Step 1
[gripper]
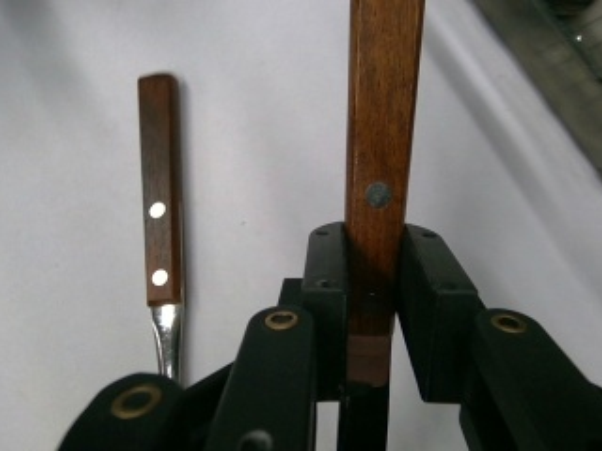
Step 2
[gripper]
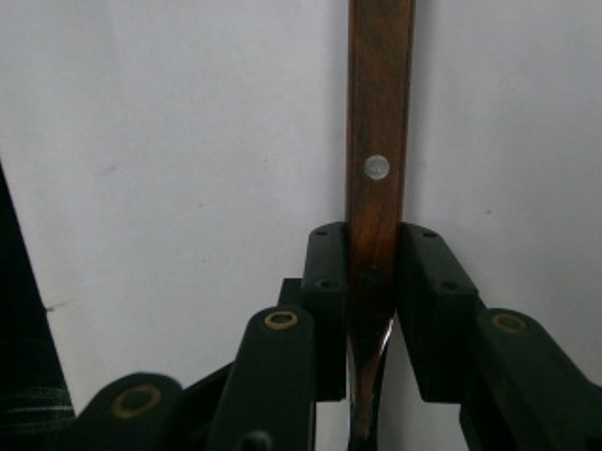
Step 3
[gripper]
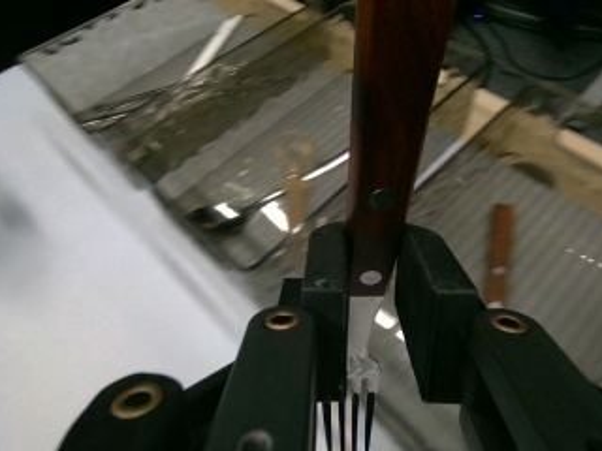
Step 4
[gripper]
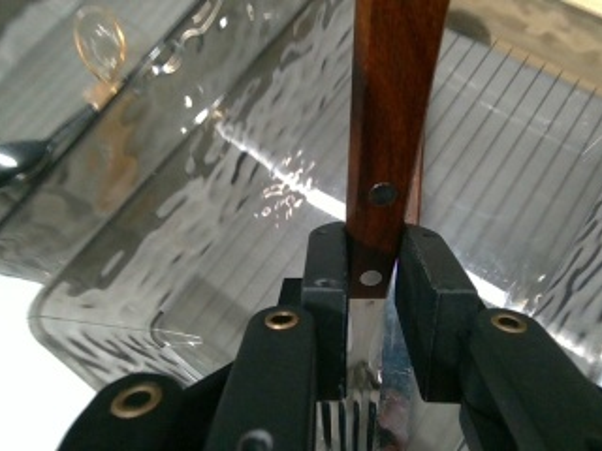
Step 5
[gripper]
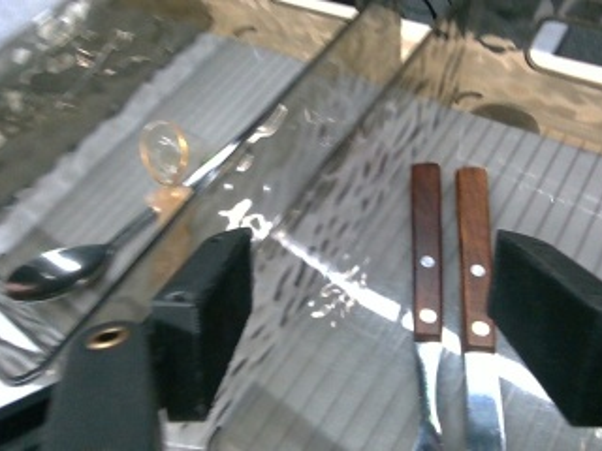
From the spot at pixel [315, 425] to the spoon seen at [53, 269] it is 16.1 centimetres.
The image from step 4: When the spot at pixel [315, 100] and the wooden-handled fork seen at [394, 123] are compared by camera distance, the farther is the spot at pixel [315, 100].
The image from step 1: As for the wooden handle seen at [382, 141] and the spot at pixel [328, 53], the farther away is the spot at pixel [328, 53].
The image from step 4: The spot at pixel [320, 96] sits 22.6 centimetres from the camera.
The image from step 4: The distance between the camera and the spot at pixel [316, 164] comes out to 22.1 centimetres.
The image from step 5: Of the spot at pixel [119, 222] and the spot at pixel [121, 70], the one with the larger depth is the spot at pixel [121, 70].
